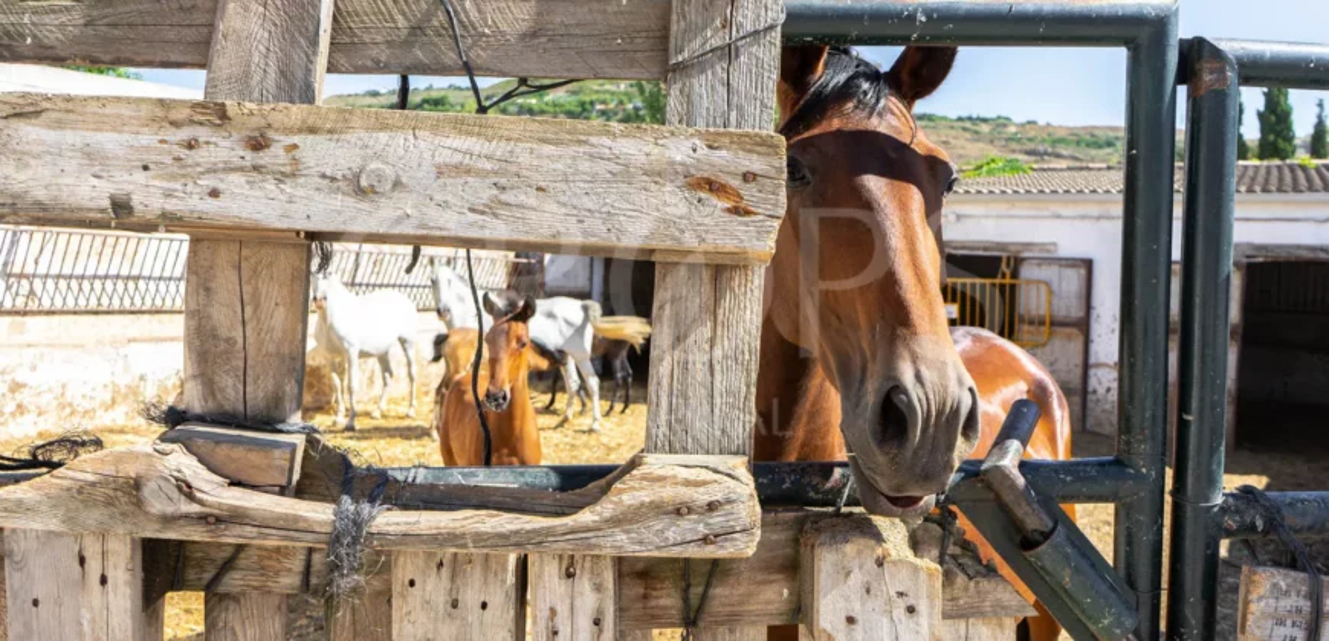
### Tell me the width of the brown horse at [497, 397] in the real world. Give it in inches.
13.4 in.

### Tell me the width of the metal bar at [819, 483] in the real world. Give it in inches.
2.1 in.

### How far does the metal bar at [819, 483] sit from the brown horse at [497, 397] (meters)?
3.019 m.

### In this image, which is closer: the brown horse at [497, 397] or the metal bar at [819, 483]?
The metal bar.

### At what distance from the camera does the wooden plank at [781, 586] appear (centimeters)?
176.6 cm.

